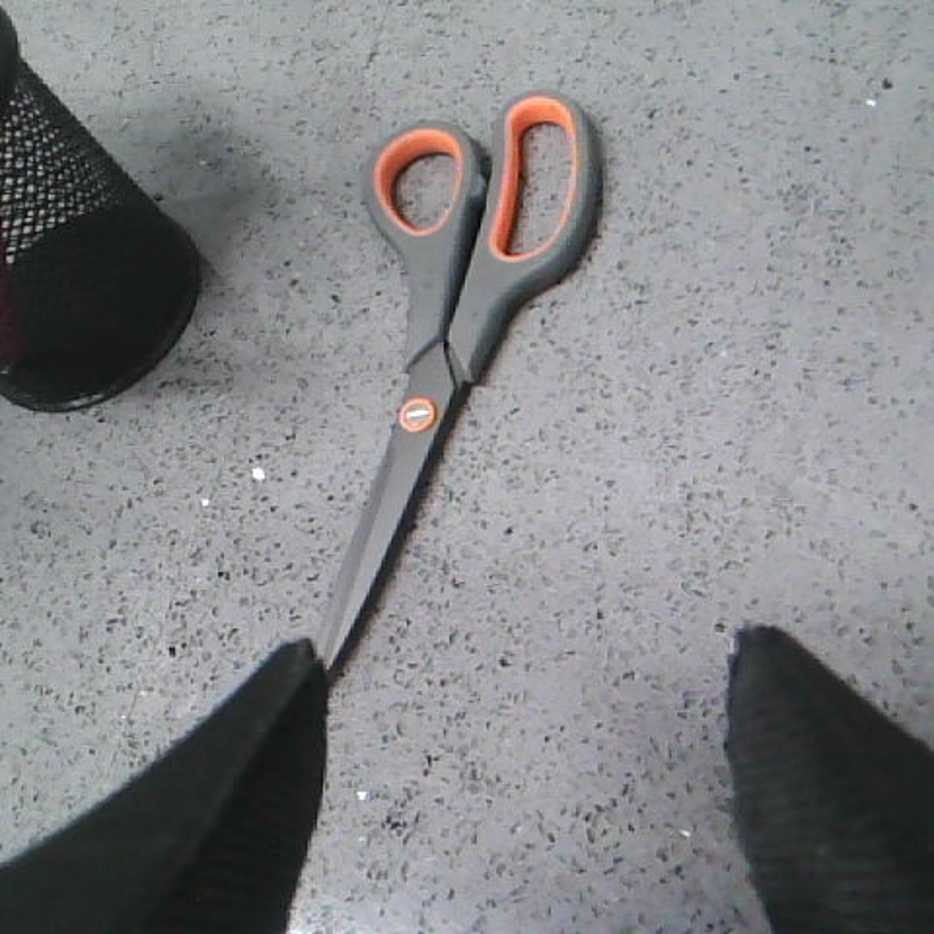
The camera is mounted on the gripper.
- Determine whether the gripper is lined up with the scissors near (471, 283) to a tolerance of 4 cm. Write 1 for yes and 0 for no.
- 1
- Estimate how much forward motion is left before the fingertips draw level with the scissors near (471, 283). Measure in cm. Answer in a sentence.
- Projected onto the approach axis, the distance from the fingertips to the scissors near (471, 283) comes to 18.7 cm.
